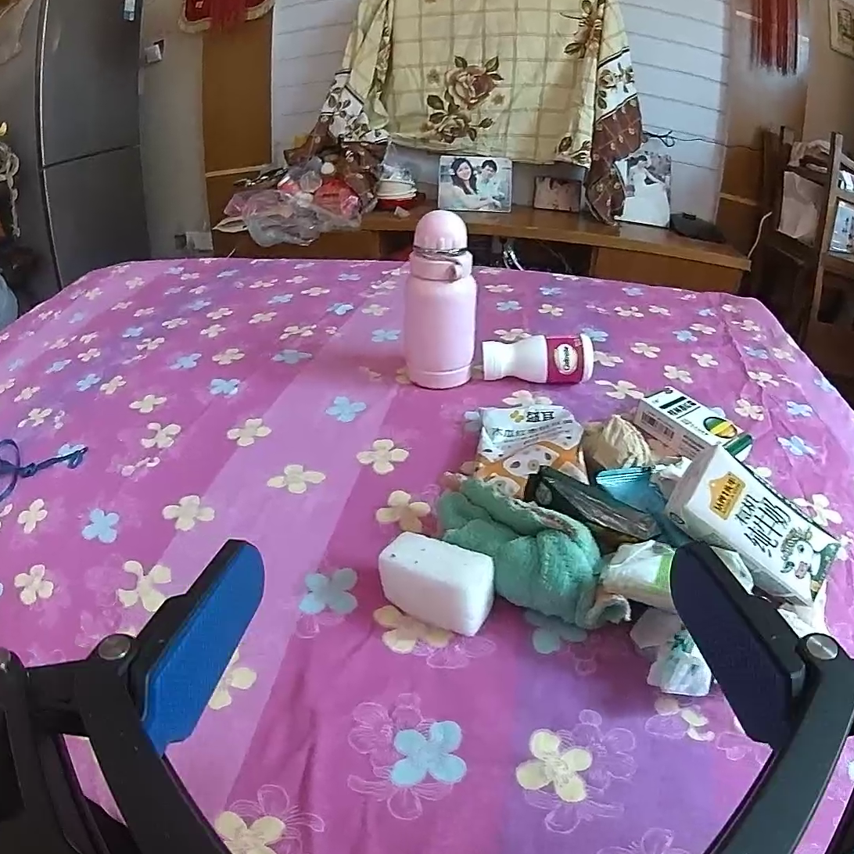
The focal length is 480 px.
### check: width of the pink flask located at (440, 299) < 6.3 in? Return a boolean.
True

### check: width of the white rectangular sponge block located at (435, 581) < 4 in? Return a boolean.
True

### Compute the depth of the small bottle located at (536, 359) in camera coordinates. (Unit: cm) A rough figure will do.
46 cm

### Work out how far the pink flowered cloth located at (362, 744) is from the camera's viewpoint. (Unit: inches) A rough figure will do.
7 in

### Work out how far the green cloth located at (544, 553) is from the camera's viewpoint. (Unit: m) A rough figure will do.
0.24 m

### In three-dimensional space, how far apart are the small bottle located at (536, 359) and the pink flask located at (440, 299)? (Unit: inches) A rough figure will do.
4 in

